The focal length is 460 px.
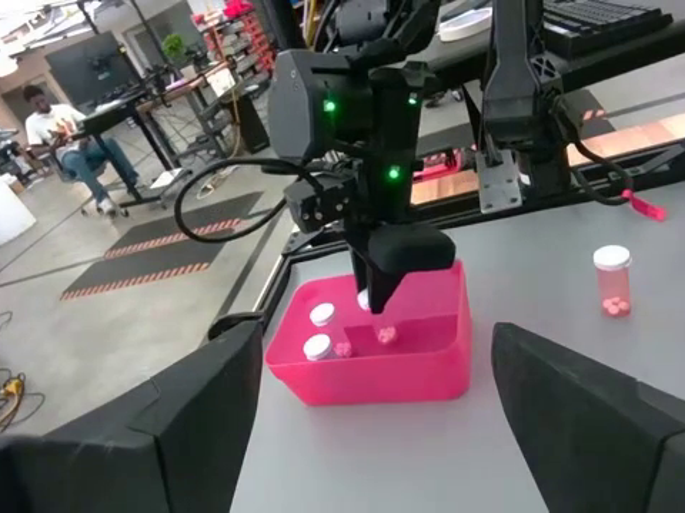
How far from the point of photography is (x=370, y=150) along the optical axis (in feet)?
1.226

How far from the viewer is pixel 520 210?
1.918ft

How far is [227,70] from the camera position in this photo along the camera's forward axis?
13.240 ft

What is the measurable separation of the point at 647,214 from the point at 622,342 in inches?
7.21

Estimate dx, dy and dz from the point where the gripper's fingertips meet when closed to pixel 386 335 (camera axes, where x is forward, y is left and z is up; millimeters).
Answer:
(377, -37, -63)

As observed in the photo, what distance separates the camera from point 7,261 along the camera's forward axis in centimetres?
444.2

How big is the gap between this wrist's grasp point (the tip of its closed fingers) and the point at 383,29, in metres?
0.315

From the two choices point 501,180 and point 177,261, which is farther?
point 177,261

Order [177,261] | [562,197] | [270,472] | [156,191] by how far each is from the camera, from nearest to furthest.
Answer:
[270,472] < [562,197] < [177,261] < [156,191]

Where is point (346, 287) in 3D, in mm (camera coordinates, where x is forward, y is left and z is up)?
(506, -4, -34)

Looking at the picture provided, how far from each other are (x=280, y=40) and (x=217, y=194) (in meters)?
3.215

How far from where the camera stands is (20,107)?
14.881 feet

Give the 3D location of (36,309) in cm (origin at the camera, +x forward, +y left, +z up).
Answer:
(330.3, 223.2, -39.0)

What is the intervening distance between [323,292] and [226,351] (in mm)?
428

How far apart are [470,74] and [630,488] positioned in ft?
2.798

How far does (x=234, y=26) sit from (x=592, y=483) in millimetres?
4899

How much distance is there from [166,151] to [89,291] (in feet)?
5.066

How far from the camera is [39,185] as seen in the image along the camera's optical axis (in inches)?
202.21

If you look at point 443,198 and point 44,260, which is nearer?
point 443,198

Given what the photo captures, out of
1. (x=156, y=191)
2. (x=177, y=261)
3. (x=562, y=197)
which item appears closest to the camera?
(x=562, y=197)

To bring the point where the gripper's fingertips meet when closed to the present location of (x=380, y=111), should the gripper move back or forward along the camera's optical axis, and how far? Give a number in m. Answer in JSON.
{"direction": "forward", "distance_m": 0.258}

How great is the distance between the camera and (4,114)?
14.755ft

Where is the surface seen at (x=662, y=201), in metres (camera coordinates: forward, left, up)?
(0.499, -0.345, 0.059)

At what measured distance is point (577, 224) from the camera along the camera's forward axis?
0.524 meters

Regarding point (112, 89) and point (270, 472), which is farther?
point (112, 89)

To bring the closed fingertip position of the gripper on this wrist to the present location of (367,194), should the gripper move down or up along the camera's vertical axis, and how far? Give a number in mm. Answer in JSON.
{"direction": "up", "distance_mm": 72}

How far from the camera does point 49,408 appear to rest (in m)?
2.176
